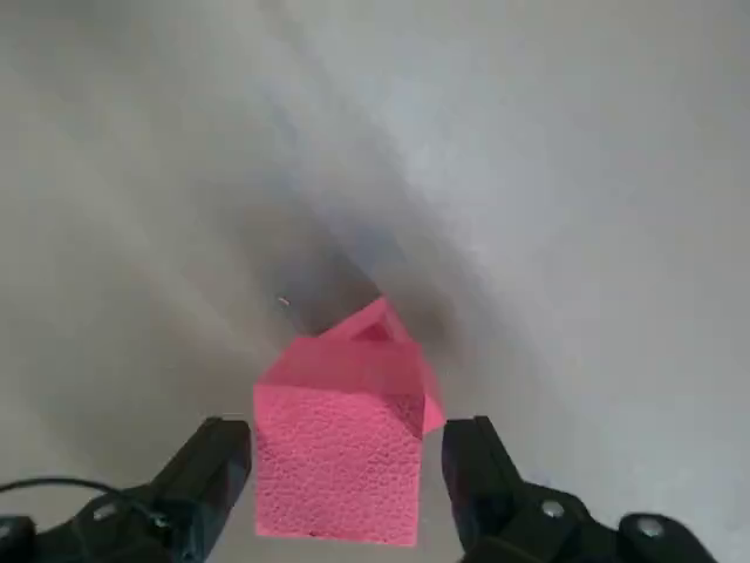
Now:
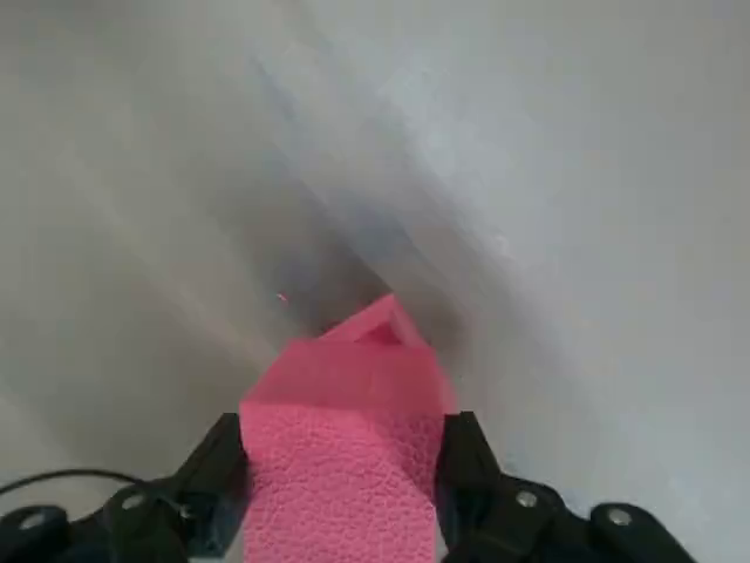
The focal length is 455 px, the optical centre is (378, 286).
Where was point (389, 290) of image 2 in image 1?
[381, 294]
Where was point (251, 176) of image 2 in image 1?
[254, 189]
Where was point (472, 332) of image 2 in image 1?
[457, 333]
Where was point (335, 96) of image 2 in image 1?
[333, 117]
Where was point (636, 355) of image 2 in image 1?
[606, 355]
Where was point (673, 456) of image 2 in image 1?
[640, 448]
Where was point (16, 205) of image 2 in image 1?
[32, 214]
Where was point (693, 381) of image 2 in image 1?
[657, 378]
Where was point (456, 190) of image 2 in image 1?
[442, 203]
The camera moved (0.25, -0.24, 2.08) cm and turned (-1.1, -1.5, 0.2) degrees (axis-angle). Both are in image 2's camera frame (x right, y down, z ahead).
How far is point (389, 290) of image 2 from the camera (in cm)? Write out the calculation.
Same point in image 1: (381, 294)
Lens distortion: small
Corrected for the turn = (381, 294) rotated by (1.1, 1.5, -0.2) degrees = (393, 285)
Shift in y = 285 - 290 = -5 px, too small to triangulate
Depth ≈ 24.4 cm
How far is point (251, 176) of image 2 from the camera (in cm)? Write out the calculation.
Same point in image 1: (254, 189)
Lens distortion: small
Corrected for the turn = (254, 189) rotated by (1.1, 1.5, -0.2) degrees = (266, 181)
Shift in x = 266 - 251 = 15 px
Pixels from centre = 266 - 378 = -112 px
Depth = (focal length · move right - pixels from centre · move ahead) / shift = (455 · 0.25 - (-112) · 2.08) / 15 = (113.75 - (-232.96)) / 15 = 346.71 / 15 = 23.1 cm
